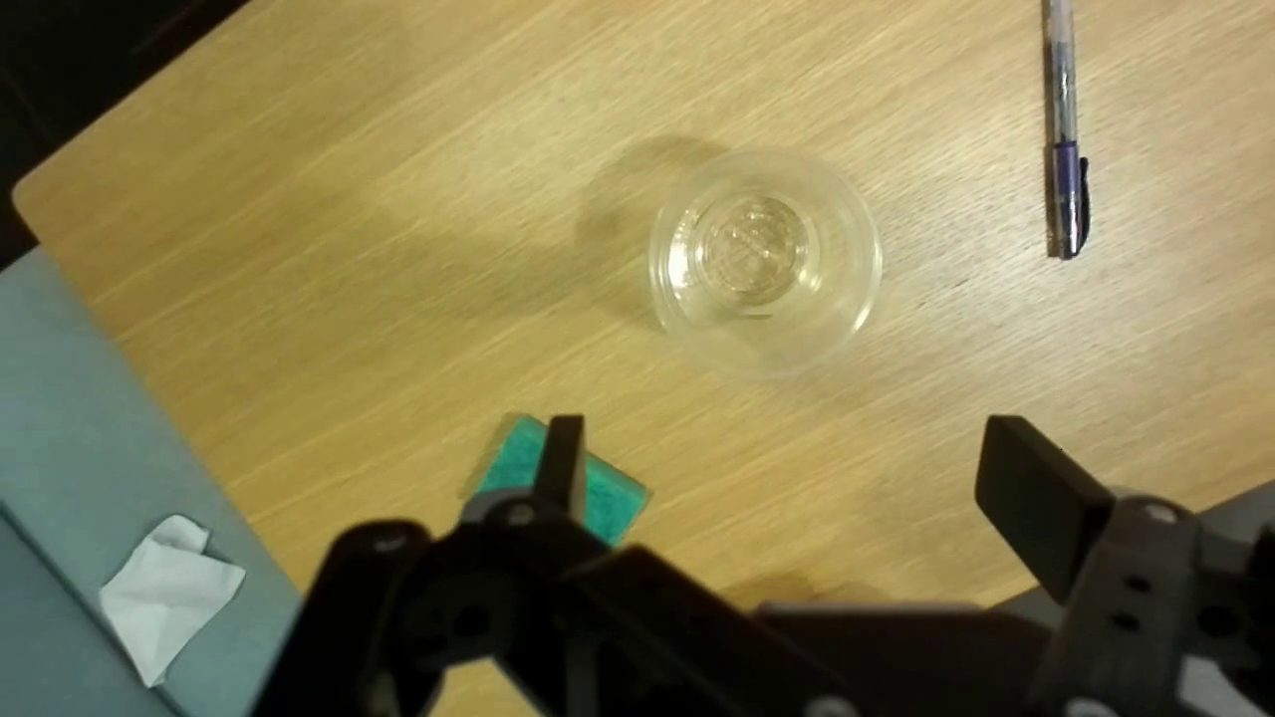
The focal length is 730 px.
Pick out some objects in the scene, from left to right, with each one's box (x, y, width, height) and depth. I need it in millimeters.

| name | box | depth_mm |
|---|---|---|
| white crumpled tissue | [99, 515, 146, 172] | 770 |
| clear plastic cup | [648, 151, 235, 228] | 378 |
| purple pen | [1049, 0, 41, 260] | 347 |

